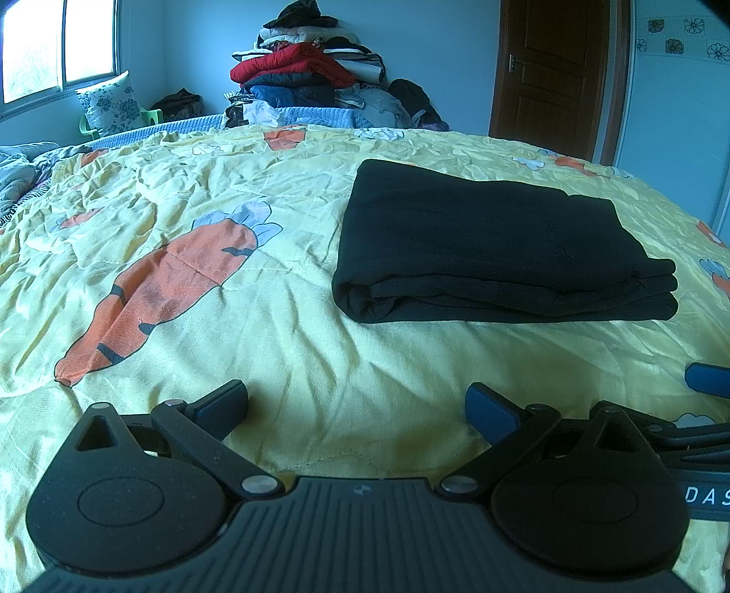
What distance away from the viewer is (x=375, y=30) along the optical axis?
5.835 ft

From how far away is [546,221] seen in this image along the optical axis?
0.798ft

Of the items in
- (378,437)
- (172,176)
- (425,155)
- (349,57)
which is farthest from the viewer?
(349,57)

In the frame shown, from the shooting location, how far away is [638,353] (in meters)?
0.162

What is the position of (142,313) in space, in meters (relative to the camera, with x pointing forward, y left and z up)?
(0.181, 0.139, -0.005)

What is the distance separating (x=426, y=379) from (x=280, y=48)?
213.4 cm

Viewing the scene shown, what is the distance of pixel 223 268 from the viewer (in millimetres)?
229

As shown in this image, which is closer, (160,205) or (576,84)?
(160,205)

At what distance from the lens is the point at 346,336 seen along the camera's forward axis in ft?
0.580

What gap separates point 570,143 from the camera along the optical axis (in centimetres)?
199.2

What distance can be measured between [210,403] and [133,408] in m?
0.063

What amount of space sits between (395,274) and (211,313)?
11.0 centimetres

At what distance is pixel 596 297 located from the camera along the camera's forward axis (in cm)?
18.1

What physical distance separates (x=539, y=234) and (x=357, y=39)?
2408mm

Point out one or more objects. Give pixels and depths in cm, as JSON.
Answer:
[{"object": "black pants", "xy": [493, 242], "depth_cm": 21.5}, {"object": "carrot-print quilt", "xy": [297, 319], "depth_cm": 18.5}]

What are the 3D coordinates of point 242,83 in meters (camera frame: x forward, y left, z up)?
(1.663, 0.734, 1.371)

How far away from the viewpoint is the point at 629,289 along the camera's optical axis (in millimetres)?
184

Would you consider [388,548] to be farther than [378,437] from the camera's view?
No
